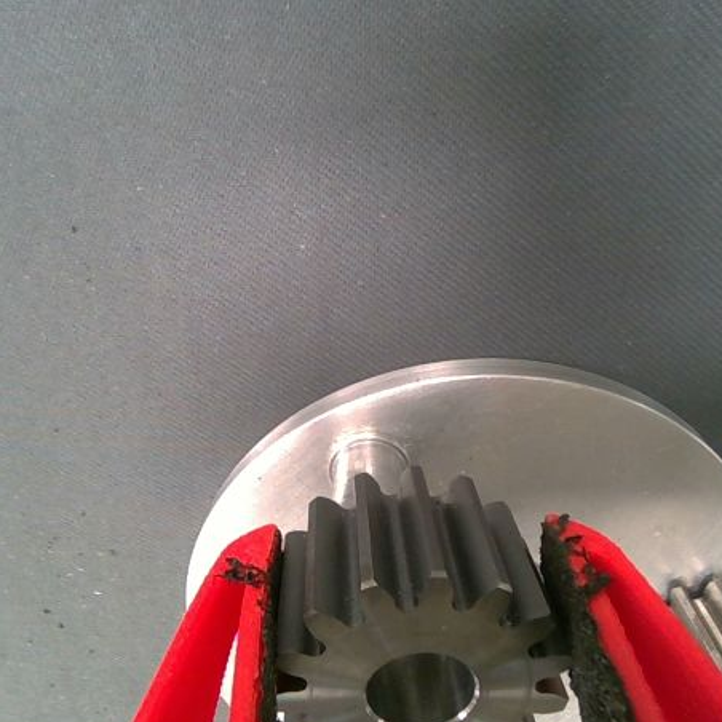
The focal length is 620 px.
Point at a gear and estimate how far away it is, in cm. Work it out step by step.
Position in the image: (416, 630)
Edges: (278, 617), (550, 617)
Size in the image = 550 - 278 = 272 px
Real size ~ 3.6 cm
Depth = focal length * real size / size in the image = 620 * 3.6 / 272 = 8.2 cm
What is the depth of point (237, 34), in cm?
9.7
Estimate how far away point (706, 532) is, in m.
0.136
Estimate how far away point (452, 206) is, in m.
0.106
